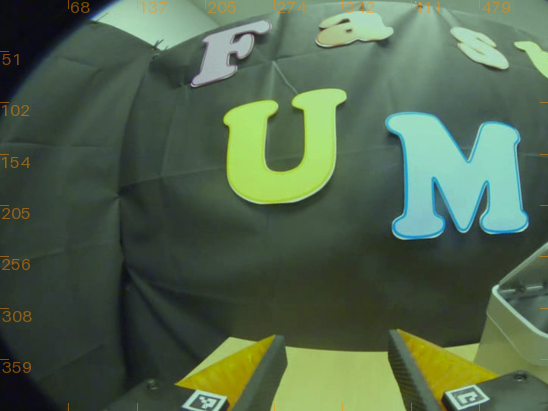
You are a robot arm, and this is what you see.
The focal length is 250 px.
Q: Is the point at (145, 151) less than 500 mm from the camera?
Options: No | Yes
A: No
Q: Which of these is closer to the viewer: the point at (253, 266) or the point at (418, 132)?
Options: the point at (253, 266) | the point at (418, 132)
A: the point at (418, 132)
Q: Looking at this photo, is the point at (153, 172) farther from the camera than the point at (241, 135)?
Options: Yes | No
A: Yes
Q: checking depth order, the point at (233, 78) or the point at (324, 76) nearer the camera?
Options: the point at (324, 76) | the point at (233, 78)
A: the point at (324, 76)
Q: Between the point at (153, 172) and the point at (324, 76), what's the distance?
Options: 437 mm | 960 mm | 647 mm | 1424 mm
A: 647 mm
